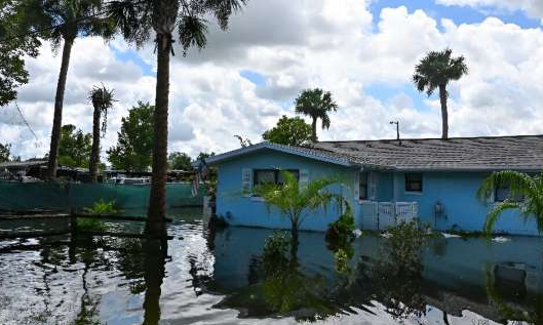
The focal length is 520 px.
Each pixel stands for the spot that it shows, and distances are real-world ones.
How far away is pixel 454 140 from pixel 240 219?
11.3 metres

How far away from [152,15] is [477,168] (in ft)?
41.6

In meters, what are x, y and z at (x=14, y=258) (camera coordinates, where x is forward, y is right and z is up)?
(12.56, -5.98, -2.25)

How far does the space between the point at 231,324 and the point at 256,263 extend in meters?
4.80

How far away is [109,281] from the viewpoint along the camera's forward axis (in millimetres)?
10152

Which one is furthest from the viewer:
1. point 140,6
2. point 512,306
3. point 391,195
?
point 391,195

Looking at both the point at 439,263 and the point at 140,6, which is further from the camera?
the point at 140,6

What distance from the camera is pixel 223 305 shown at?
27.8 ft

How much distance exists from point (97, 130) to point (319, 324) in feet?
95.7

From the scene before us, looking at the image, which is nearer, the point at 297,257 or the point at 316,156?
the point at 297,257

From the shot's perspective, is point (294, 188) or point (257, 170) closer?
point (294, 188)

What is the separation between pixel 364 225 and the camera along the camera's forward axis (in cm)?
1923

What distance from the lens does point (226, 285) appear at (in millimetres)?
9909

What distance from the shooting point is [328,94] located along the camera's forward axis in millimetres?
45415

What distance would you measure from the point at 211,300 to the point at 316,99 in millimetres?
37378

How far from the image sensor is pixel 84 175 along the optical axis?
3886cm

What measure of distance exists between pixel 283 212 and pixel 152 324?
8.96 meters

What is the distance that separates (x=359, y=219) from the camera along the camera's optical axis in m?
19.2

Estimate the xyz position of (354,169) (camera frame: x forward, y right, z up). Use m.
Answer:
(19.41, 3.17, -0.27)

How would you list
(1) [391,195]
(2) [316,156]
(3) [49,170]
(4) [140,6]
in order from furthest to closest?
(3) [49,170] → (1) [391,195] → (2) [316,156] → (4) [140,6]

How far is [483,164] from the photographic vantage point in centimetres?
1913

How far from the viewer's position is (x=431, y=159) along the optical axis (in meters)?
21.1

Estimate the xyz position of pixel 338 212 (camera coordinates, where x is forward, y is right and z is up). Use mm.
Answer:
(18440, 2407, -1805)
